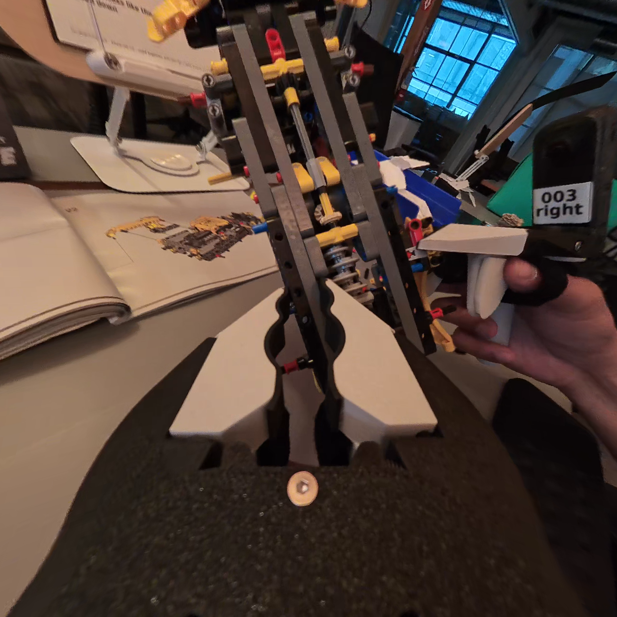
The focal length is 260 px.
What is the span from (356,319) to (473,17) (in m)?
7.527

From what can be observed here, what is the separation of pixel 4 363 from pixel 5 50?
3.757 meters

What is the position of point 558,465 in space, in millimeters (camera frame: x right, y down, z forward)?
(229, 144, 237)

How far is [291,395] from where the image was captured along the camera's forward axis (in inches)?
8.68

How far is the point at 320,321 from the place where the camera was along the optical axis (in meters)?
0.140

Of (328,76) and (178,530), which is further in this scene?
(328,76)

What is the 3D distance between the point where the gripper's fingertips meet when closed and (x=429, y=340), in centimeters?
7.9

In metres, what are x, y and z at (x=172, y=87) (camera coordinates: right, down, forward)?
(-0.150, -0.244, 0.287)

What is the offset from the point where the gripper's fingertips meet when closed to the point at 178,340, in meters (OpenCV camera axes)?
(-0.111, 0.042, 0.068)

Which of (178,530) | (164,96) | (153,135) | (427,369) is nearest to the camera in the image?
(178,530)

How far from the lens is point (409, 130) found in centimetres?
458.0

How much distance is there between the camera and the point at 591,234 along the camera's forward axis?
0.540ft

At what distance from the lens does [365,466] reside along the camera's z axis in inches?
2.22

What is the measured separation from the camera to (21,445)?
14.5 cm

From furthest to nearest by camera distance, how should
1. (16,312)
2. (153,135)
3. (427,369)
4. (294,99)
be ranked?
1. (153,135)
2. (16,312)
3. (294,99)
4. (427,369)

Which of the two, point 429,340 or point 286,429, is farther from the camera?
point 286,429

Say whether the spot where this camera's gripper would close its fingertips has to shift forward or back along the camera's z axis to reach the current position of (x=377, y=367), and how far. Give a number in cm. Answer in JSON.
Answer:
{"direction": "back", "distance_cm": 7.1}

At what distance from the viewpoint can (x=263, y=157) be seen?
0.141m

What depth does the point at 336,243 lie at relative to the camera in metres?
0.146

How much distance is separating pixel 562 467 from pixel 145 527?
0.342 m

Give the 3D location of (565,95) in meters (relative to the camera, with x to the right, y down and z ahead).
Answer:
(1.080, -0.893, 1.088)

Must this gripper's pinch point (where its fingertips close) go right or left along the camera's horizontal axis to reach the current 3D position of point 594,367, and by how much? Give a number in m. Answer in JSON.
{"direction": "right", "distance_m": 0.224}

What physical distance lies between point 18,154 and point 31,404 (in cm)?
28.7

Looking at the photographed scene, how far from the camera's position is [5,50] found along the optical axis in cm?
214.9

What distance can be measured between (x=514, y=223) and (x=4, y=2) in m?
1.311

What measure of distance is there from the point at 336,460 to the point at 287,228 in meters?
0.170
